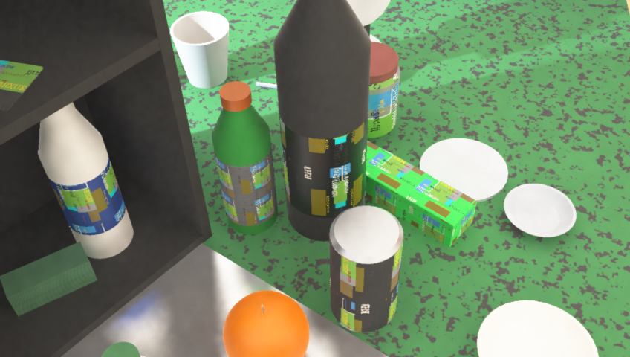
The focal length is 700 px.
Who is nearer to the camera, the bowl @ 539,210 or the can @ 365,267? can
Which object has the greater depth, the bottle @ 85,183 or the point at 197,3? point at 197,3
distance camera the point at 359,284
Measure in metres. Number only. 0.625
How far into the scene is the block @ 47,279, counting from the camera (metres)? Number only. 0.687
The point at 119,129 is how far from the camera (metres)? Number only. 0.752
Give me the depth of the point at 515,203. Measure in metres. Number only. 0.791
